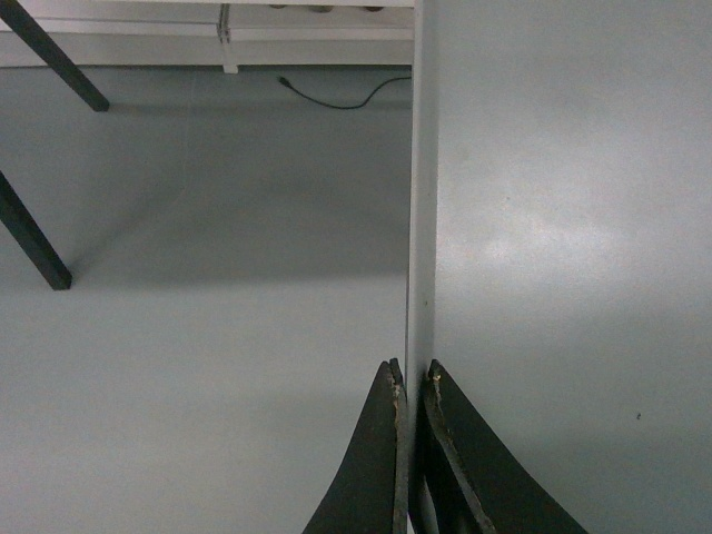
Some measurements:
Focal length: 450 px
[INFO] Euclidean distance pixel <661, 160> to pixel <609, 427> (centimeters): 7
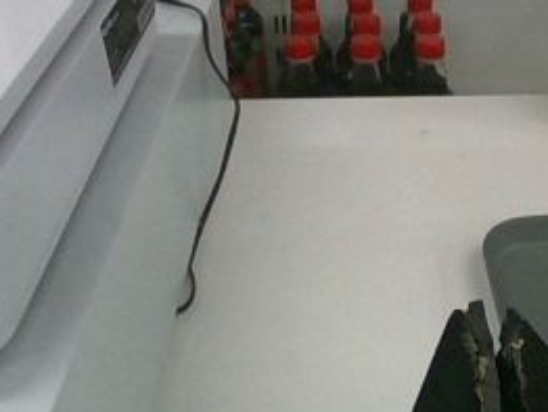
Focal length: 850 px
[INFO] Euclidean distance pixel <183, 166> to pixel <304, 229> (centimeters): 10
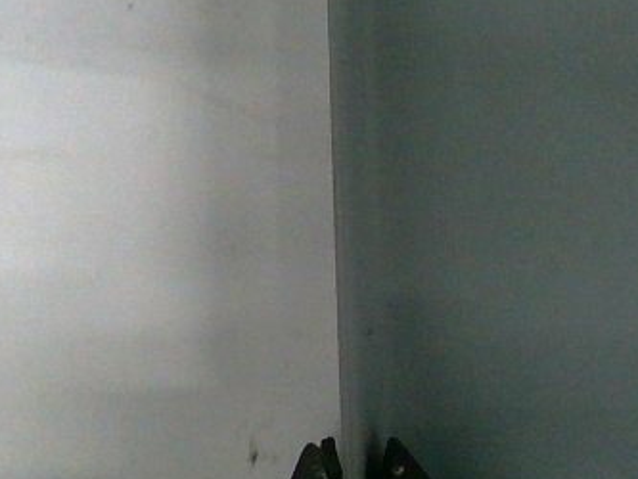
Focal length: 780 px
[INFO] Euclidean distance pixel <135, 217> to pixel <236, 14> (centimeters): 4
